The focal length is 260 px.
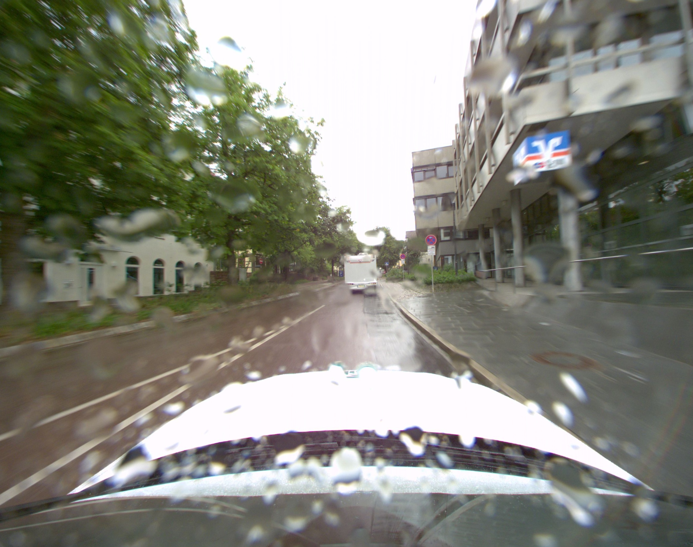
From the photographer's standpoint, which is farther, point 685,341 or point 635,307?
point 635,307

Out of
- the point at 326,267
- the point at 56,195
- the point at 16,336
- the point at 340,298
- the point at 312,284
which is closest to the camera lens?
the point at 16,336

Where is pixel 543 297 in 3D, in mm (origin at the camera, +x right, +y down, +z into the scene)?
(5240, 692, 7056)

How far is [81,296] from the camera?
13270mm

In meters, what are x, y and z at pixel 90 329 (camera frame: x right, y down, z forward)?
(-6.91, 1.52, 6.87)

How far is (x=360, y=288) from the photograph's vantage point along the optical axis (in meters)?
17.4

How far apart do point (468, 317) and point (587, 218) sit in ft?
27.1

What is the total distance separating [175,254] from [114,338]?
1355cm

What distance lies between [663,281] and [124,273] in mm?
23651

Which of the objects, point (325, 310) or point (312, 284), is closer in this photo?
point (325, 310)

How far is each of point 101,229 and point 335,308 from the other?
8.73 m

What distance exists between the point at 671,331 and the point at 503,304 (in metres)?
4.88

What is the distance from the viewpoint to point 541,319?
6308 millimetres

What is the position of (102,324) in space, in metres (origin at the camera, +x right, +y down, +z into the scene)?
(-6.92, 1.43, 7.21)

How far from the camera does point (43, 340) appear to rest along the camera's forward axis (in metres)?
5.90

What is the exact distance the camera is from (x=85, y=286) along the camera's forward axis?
13.4 meters

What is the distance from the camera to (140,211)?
29.3ft

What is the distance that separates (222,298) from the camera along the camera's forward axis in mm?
11901

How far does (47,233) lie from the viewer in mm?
8121

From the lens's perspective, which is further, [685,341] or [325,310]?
[325,310]

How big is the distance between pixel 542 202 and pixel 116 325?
2135 centimetres

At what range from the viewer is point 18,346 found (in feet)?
18.0

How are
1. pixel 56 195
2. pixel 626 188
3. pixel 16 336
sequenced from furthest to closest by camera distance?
1. pixel 626 188
2. pixel 56 195
3. pixel 16 336
